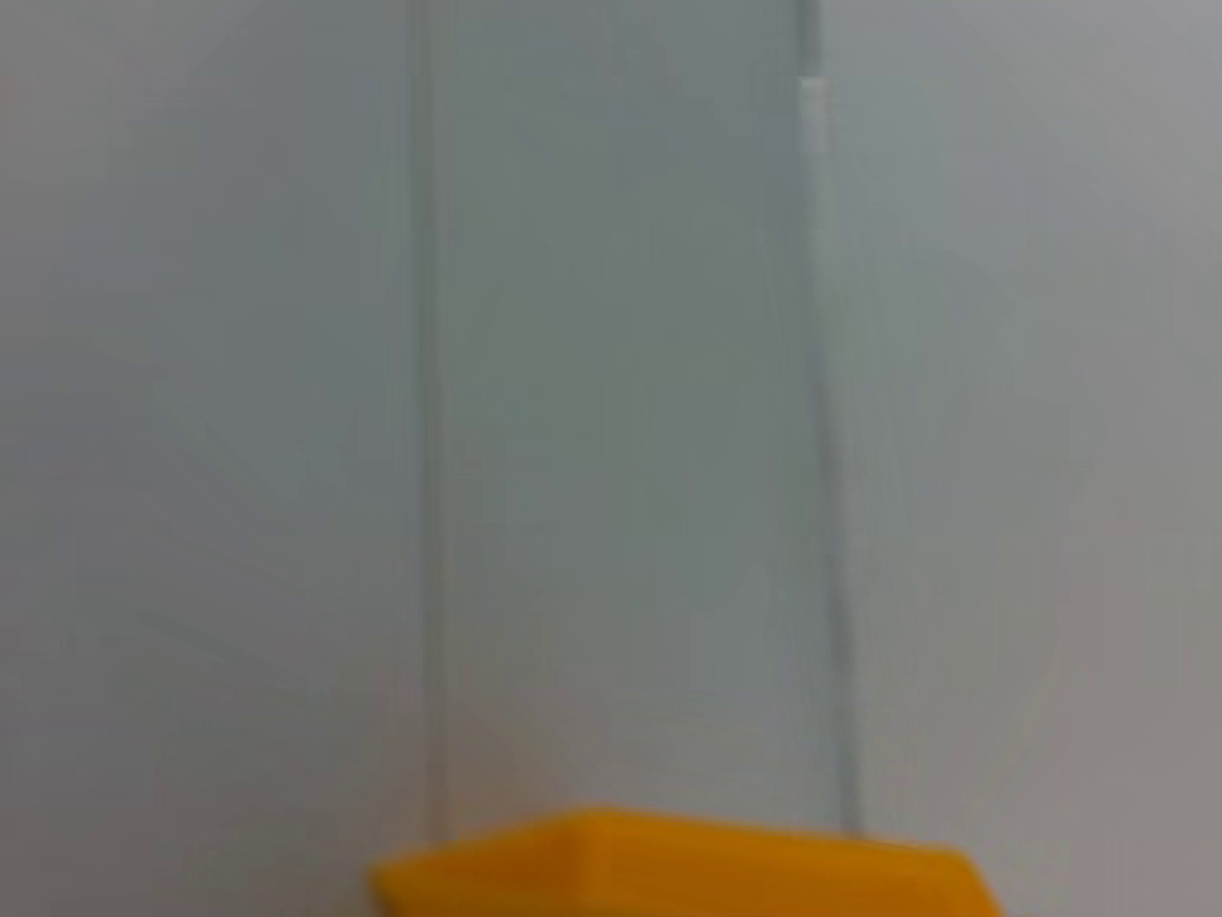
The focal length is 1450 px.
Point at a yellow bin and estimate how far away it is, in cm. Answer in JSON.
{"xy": [698, 872], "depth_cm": 61.6}
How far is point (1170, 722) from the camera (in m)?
0.80
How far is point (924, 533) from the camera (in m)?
0.89
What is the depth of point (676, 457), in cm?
79.8
